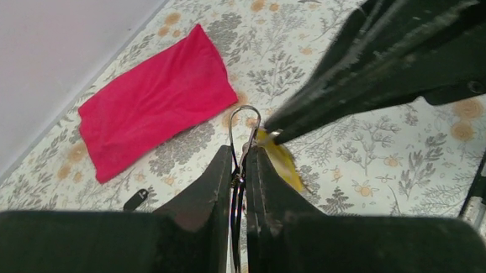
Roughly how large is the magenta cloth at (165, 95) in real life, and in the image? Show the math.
Physical size ≈ 29.1 cm
Opposite edges: (88, 146), (221, 60)
Size in pixels = √((221 - 88)² + (146 - 60)²) = 158 px
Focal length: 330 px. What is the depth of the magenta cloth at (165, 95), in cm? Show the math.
Depth = focal length × physical size / size in pixels = 330 × 29.1 / 158 = 60.8 cm
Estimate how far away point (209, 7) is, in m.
0.740
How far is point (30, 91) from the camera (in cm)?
64.9
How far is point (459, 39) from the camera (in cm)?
9.7
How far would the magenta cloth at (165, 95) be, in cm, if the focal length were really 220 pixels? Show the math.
Depth = focal length × physical size / size in pixels = 220 × 29.1 / 158 = 40.5 cm
